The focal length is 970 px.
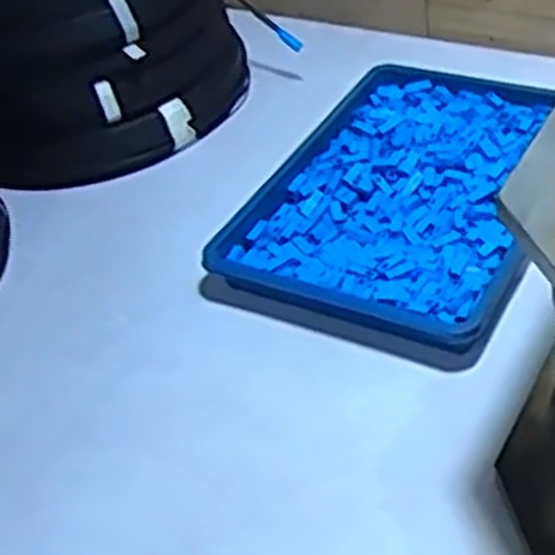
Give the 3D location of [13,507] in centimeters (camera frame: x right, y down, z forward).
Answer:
(-16.6, 14.5, 66.0)

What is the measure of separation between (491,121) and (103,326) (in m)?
0.379

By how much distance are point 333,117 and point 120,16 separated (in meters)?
0.205

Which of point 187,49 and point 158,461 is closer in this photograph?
point 158,461

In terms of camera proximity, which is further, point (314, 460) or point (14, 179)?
point (14, 179)

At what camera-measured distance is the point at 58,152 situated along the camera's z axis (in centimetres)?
91.4

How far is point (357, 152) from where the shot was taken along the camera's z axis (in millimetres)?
855

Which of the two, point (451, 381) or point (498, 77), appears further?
point (498, 77)

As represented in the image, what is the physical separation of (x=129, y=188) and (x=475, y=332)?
388mm

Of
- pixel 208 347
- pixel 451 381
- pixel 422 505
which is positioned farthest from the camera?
pixel 208 347

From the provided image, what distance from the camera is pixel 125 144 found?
92.6 cm

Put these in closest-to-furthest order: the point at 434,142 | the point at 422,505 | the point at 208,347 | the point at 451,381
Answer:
the point at 422,505 → the point at 451,381 → the point at 208,347 → the point at 434,142

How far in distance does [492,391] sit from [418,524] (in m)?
0.112

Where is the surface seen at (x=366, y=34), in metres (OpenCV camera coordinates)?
(0.097, -0.267, 1.042)

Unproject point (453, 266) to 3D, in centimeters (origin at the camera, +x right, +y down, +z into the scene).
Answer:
(13.6, -0.9, 73.9)

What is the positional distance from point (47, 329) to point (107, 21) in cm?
26.8

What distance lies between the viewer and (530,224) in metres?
0.446

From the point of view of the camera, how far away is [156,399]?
0.718 meters

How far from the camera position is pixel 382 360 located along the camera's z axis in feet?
2.288

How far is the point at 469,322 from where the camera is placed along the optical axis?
69.7cm

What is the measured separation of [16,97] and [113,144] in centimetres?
9.5

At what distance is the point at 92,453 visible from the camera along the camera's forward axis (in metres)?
0.689

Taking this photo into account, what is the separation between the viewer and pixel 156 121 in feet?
3.027
